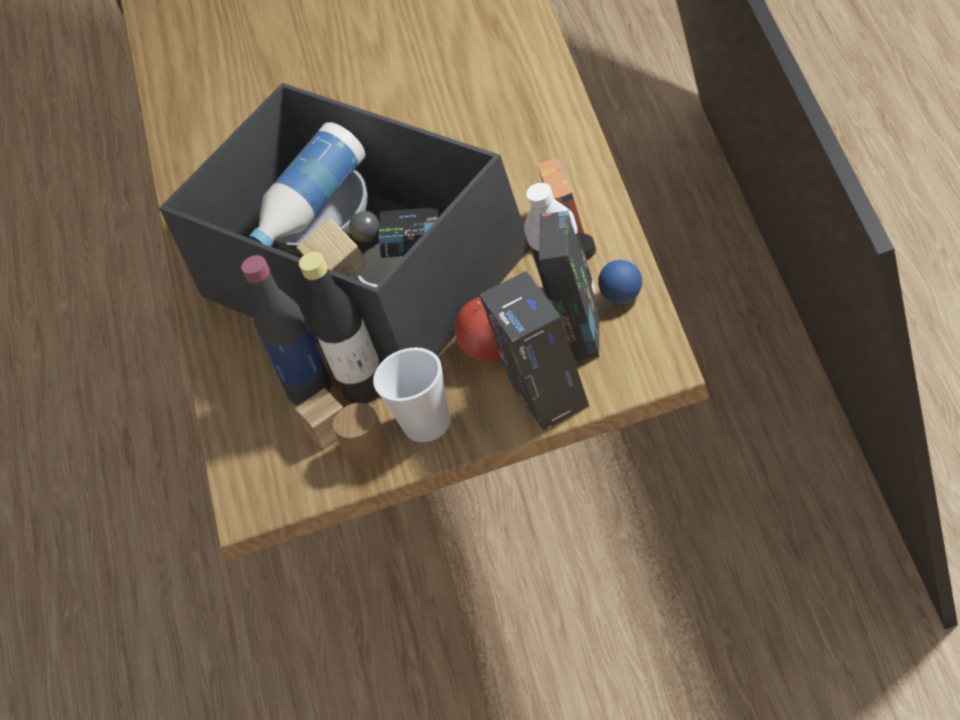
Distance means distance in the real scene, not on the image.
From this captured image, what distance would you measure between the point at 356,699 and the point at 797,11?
5.202 feet

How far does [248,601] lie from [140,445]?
0.426m

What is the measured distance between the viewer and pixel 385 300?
2.856 m

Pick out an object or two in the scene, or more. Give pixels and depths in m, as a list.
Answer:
- bottle [285, 335]: 2.884 m
- ball [363, 226]: 2.981 m

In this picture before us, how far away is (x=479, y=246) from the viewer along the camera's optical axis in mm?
2977

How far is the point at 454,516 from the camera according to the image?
363.5 centimetres

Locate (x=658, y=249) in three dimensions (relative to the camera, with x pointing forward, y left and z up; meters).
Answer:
(3.921, -0.300, 0.186)

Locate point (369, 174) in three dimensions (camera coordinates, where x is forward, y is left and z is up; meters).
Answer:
(3.182, 0.151, 0.253)

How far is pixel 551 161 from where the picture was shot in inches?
120.31

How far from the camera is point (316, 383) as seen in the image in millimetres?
2957

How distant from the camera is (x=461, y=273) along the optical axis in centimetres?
296.5

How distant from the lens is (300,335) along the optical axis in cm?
290.0

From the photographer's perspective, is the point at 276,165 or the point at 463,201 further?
the point at 276,165

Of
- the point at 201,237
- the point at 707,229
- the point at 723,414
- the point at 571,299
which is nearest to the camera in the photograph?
the point at 571,299

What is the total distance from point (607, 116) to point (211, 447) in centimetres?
144.6

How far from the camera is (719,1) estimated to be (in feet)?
11.157

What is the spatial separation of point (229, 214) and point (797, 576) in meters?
0.982

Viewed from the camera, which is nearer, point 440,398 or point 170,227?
point 440,398
